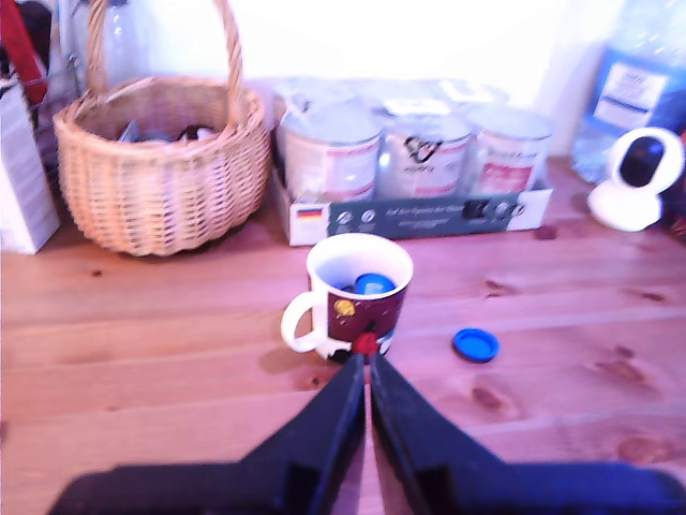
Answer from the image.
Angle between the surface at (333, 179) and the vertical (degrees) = 2 degrees
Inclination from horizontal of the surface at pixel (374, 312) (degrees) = 84 degrees
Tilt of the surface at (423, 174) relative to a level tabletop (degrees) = 89 degrees
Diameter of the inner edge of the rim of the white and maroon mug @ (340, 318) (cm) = 8cm
